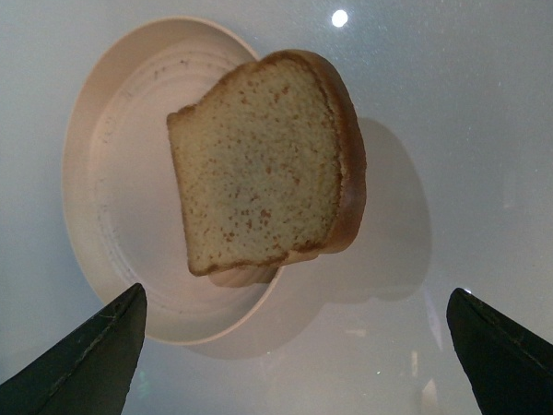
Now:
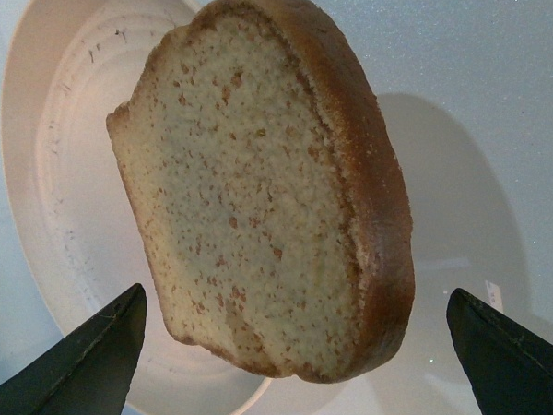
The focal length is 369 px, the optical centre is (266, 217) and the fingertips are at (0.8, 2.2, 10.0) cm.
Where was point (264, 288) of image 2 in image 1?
[285, 204]
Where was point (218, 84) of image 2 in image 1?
[273, 92]
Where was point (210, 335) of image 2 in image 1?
[235, 254]
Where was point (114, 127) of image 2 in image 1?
[175, 121]
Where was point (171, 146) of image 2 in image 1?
[228, 129]
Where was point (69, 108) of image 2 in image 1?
[127, 109]
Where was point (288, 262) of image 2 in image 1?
[303, 183]
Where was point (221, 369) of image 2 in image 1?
[225, 304]
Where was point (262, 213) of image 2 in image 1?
[290, 159]
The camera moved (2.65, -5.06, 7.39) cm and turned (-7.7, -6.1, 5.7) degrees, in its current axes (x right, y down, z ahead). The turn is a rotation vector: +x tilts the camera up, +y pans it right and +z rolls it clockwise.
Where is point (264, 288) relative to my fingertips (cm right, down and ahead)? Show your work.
Same point in image 1: (285, 204)
Lens distortion: small
With the camera's turn undone = (285, 204) rotated by (7.7, 6.1, -5.7) degrees = (321, 150)
Shift in y = 150 - 288 = -138 px
Pixels from centre = 150 - 217 = -67 px
Depth = (focal length · move down - pixels from centre · move ahead) / shift = (369 · (-5.06) - (-67) · 7.39) / (-138) = (-1867.14 - (-495.13)) / (-138) = -1372.01 / (-138) = 9.9 cm
Right of the camera = (x - centre x) · depth / focal length = (264 - 266) · 9.9 / 369 = -0.1 cm
Down from the camera = (y - centre y) · depth / focal length = (288 - 217) · 9.9 / 369 = 1.9 cm
From the fingertips = (right, down, depth) - fingertips = (-0.1, 1.9, 9.9) - (0.8, 2.2, 10.0) = (-0.9, -0.3, -0.1) cm
Between the fingers? yes
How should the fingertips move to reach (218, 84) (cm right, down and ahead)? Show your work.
Same point in image 1: (273, 92)
Lens distortion: small
With the camera's turn undone = (273, 92) rotated by (7.7, 6.1, -5.7) degrees = (298, 31)
Shift in x = 298 - 218 = 80 px
Pixels from centre = 298 - 266 = 32 px
Depth = (focal length · move right - pixels from centre · move ahead) / shift = (369 · 2.65 - 32 · 7.39) / 80 = (977.85 - 236.48) / 80 = 741.37 / 80 = 9.3 cm
Right of the camera = (x - centre x) · depth / focal length = (218 - 266) · 9.3 / 369 = -1.2 cm
Down from the camera = (y - centre y) · depth / focal length = (84 - 217) · 9.3 / 369 = -3.4 cm
From the fingertips = (right, down, depth) - fingertips = (-1.2, -3.4, 9.3) - (0.8, 2.2, 10.0) = (-2.0, -5.6, -0.7) cm
Between the fingers? no
